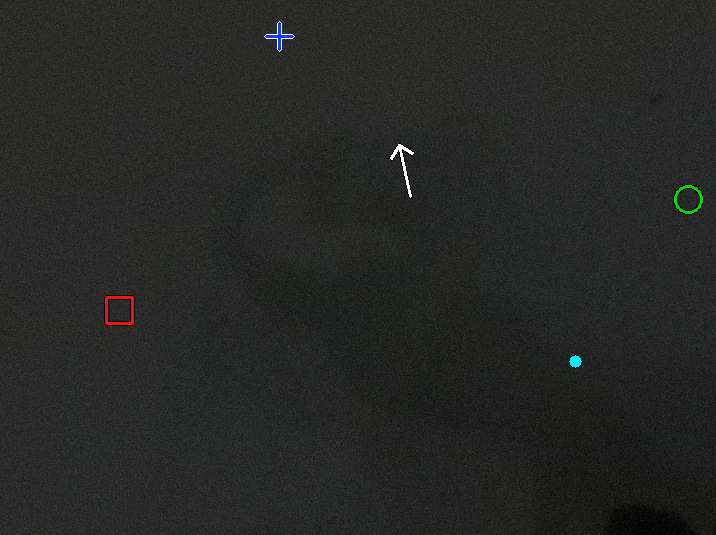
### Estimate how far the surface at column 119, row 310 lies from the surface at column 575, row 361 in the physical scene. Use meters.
0.107

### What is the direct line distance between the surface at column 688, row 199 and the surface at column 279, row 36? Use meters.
0.111

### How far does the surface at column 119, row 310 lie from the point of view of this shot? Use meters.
0.270

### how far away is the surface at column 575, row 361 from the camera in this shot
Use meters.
0.265

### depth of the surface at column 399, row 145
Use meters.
0.287

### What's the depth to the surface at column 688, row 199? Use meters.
0.280

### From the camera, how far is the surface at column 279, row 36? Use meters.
0.300

